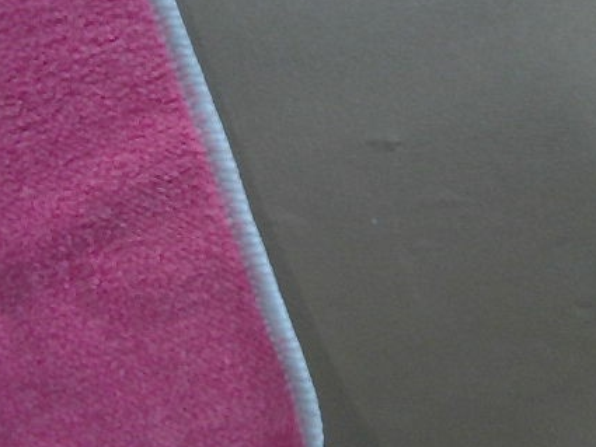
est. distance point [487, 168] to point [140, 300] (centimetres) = 9.3
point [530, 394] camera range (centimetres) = 16.0
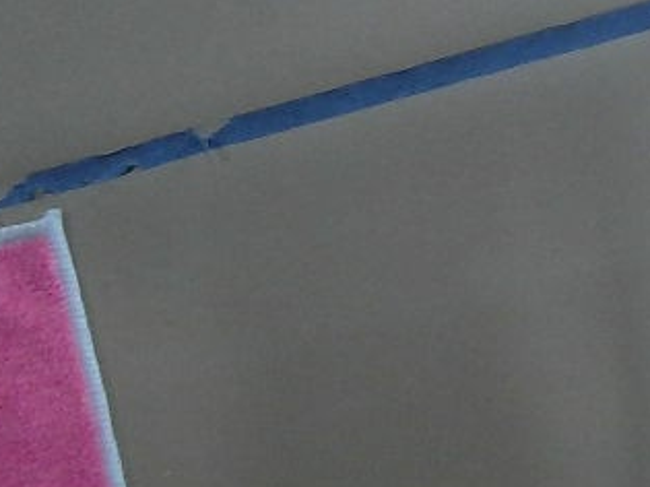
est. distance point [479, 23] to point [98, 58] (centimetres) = 14.3
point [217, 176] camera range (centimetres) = 35.2
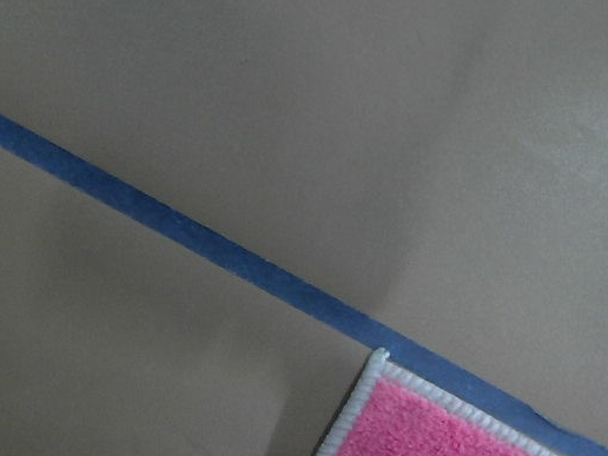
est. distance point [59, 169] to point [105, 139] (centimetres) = 1.9
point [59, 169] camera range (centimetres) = 20.2
